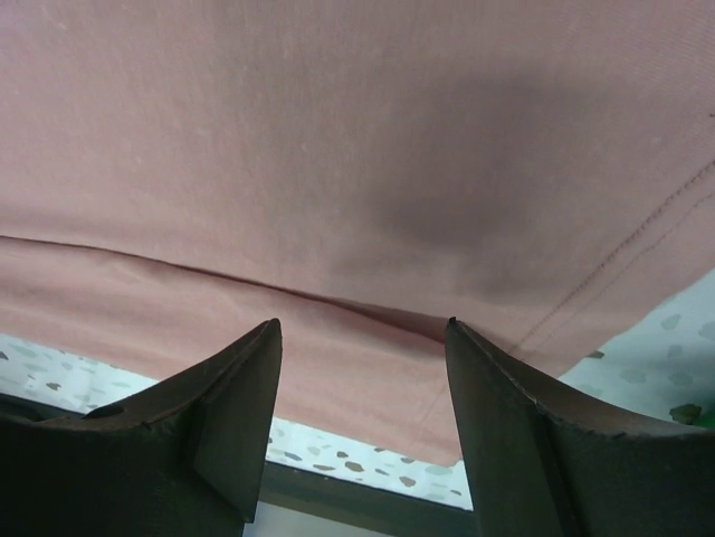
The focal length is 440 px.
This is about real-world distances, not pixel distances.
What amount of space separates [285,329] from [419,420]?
0.095 meters

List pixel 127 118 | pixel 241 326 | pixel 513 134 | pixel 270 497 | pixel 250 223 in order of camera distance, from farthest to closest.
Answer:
pixel 270 497, pixel 241 326, pixel 250 223, pixel 127 118, pixel 513 134

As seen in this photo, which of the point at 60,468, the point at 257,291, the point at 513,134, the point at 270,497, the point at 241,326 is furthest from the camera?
the point at 270,497

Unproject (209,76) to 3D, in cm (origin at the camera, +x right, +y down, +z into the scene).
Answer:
(-4.3, -5.4, 11.9)

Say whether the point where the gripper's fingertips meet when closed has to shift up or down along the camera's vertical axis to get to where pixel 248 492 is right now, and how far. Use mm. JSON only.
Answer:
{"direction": "down", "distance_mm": 35}

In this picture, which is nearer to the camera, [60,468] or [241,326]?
[60,468]

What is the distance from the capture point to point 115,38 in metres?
0.117

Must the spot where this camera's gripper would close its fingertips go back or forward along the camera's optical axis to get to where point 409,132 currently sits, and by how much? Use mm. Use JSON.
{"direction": "back", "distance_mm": 31}

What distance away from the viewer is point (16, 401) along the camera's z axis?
39.4cm

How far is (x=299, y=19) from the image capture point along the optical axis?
103mm

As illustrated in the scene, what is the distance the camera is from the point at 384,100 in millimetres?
114

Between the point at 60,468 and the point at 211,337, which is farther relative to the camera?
the point at 211,337

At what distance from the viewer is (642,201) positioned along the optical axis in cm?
11.8

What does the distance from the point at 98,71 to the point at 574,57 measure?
12.7 cm

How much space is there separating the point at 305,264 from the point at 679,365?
5.75 inches

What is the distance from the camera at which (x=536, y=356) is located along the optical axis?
17.8 cm

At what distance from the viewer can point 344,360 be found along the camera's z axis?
21.2 centimetres

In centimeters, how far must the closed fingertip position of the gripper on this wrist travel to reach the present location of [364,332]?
3.9

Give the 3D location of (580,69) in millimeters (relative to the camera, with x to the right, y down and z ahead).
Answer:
(48, -46, 98)

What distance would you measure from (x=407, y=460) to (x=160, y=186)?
9.02 inches

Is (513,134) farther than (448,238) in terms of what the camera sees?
No

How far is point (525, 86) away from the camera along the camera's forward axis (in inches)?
4.07

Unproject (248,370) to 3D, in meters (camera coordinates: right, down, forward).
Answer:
(-0.028, 0.023, 0.105)

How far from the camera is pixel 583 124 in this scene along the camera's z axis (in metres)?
0.107

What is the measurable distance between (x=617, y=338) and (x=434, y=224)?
0.273 feet

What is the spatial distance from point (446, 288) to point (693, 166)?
81mm

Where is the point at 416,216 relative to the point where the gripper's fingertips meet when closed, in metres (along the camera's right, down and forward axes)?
(0.017, -0.037, -0.010)
